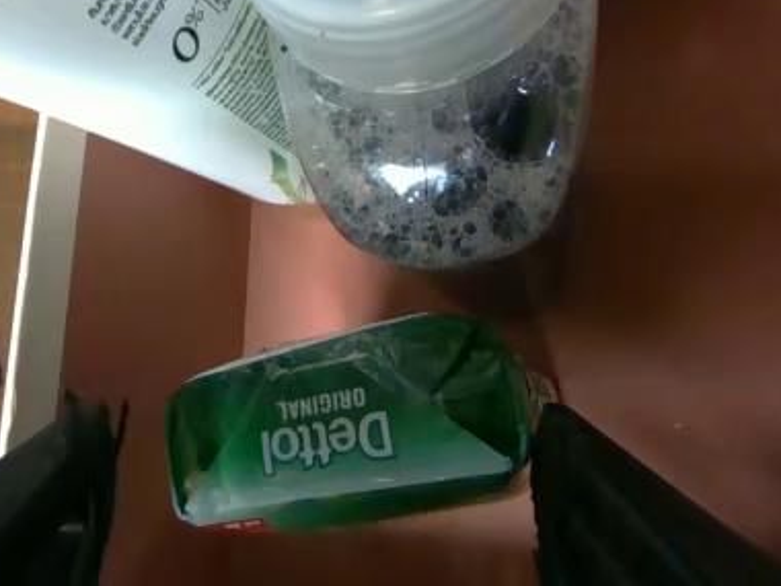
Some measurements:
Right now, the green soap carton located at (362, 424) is 1.0 centimeters from the gripper tips.
